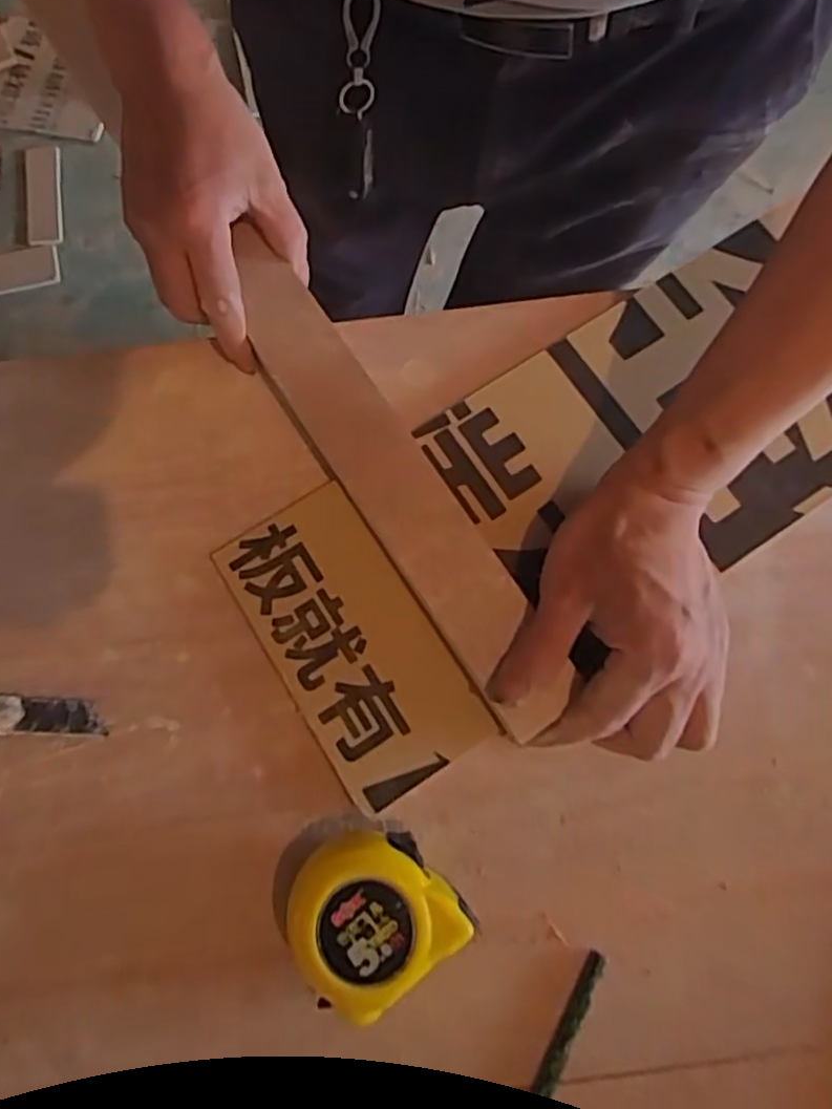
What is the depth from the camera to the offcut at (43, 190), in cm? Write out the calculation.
Opposite edges: (41, 146), (45, 245)
Actual size across the view ≈ 18.5 cm
Apparent size = √((45 − 41)² + (245 − 146)²) = 99 px
Focal length ≈ 730 px
Depth = focal length × actual size ÷ apparent size = 730 × 18.5 ÷ 99 = 136.4 cm
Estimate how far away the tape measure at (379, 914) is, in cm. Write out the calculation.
Opposite edges: (308, 987), (441, 875)
Actual size across the view ≈ 8.1 cm
Apparent size = √((441 − 308)² + (987 − 875)²) = 174 px
Depth = focal length × actual size ÷ apparent size = 730 × 8.1 ÷ 174 = 34.0 cm
